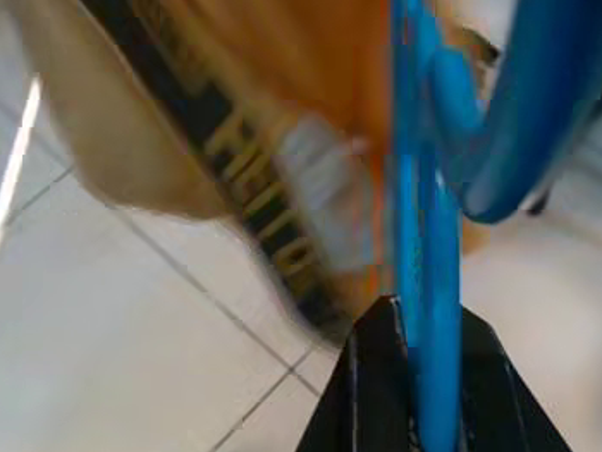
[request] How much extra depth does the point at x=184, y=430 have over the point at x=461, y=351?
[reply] ~83.8 cm
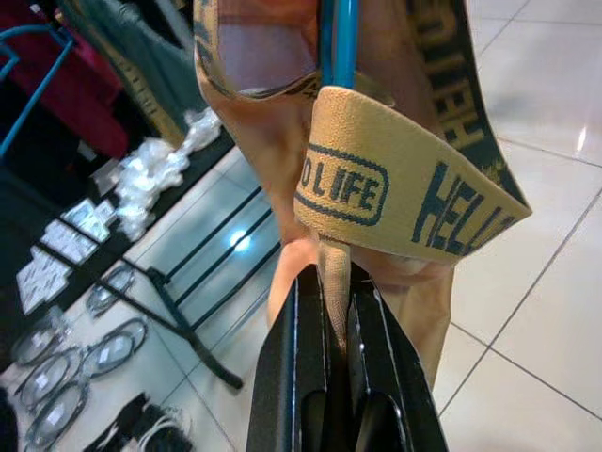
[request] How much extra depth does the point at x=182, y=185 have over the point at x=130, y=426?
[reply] ~45.3 cm
